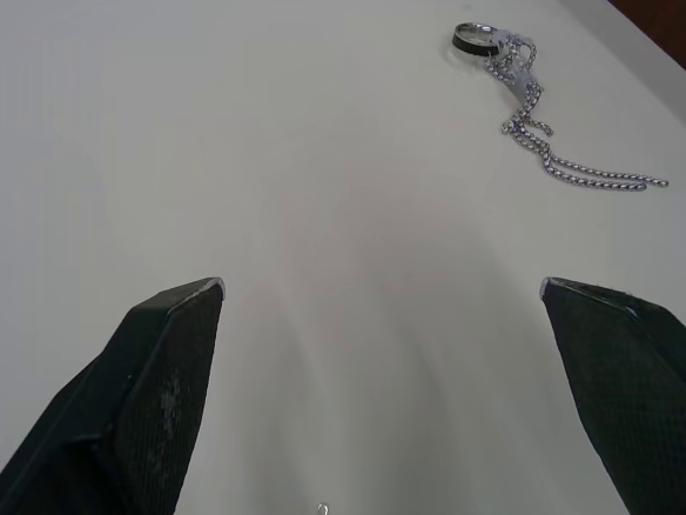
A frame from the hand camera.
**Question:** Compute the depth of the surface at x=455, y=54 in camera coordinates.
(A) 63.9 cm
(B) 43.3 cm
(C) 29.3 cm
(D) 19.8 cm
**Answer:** D

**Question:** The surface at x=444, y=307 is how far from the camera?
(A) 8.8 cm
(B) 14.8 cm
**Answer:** B

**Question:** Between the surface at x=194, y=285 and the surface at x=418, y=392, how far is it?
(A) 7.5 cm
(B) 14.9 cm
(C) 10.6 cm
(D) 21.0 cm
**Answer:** A

